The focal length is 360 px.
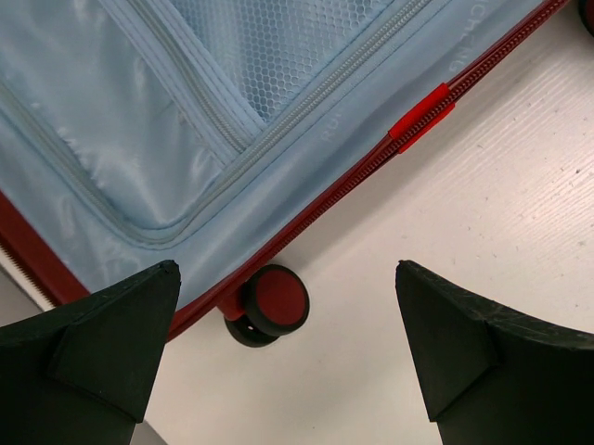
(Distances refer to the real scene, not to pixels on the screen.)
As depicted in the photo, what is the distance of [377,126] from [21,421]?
16.1cm

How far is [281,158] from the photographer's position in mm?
190

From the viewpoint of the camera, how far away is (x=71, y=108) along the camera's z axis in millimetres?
216

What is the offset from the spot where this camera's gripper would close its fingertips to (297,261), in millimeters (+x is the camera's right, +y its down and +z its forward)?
(4, 14, 167)

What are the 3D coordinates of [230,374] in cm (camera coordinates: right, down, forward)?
(-6.7, 14.3, 35.3)

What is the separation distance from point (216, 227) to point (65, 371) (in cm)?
12.7

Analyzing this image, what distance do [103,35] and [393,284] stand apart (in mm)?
272

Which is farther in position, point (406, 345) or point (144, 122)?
point (406, 345)

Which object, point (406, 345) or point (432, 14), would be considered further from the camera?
point (406, 345)

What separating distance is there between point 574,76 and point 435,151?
0.106 meters

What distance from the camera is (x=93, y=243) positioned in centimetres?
21.7

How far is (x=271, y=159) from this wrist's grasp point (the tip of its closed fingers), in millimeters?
67

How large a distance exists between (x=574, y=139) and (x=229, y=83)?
25.0cm

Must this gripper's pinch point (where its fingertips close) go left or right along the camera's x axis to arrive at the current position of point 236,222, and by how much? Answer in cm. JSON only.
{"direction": "left", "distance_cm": 2.8}

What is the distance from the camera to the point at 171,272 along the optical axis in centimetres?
14.4

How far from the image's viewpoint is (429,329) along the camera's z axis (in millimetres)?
112

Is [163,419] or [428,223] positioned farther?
[163,419]

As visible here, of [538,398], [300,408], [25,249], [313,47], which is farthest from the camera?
[300,408]

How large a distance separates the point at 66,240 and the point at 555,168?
13.47 inches

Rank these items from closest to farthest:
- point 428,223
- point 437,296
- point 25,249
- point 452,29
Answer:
point 437,296 → point 452,29 → point 25,249 → point 428,223

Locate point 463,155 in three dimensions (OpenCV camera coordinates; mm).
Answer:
(126, -56, 278)

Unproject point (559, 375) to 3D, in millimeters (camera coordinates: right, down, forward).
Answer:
(41, 23, 56)

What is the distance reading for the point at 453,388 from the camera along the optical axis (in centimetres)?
9.5

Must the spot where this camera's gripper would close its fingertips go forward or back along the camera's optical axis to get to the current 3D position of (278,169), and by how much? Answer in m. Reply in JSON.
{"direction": "forward", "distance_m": 0.040}

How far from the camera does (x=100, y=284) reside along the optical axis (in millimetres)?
219

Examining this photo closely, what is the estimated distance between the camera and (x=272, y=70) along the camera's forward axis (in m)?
0.189

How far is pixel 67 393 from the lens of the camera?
0.080 metres
